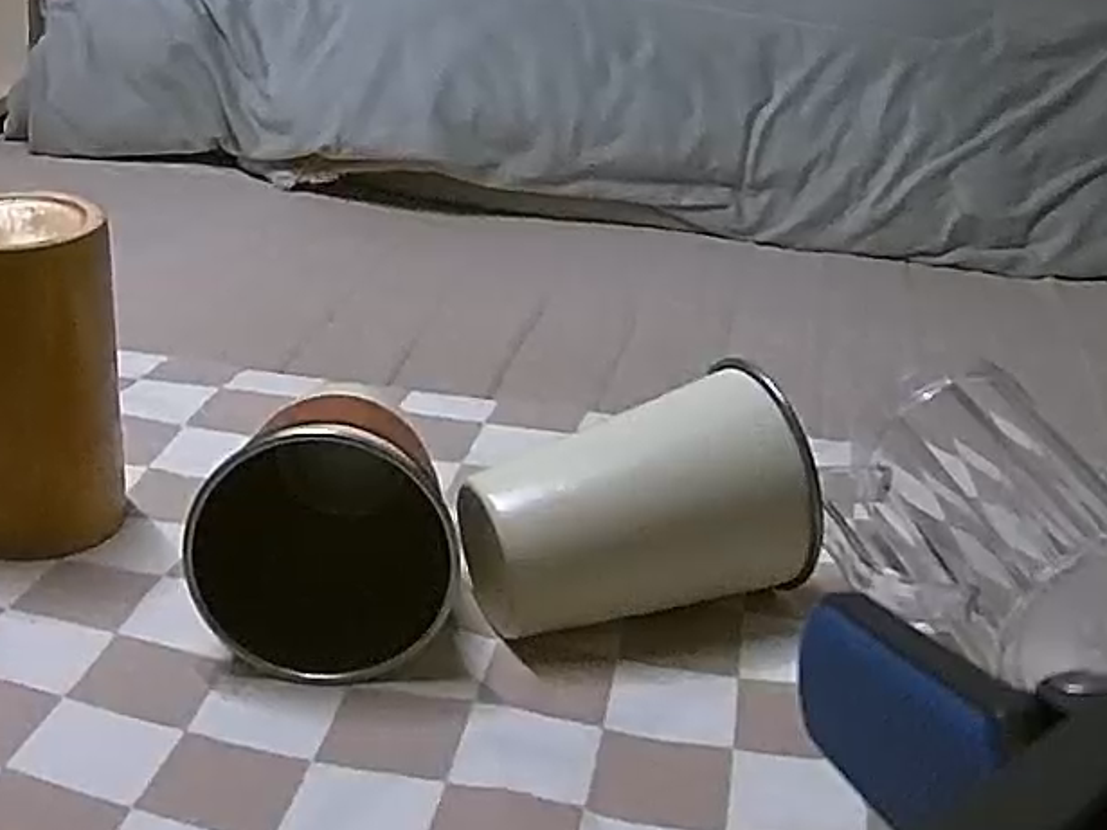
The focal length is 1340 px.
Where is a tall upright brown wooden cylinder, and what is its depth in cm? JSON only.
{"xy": [22, 375], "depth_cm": 46.0}
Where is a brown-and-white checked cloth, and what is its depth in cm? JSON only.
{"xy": [279, 825], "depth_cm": 35.0}
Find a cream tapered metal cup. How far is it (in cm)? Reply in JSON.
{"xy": [630, 510], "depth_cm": 42.3}
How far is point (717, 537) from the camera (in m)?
0.423
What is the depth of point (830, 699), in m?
0.120
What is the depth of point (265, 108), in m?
1.193
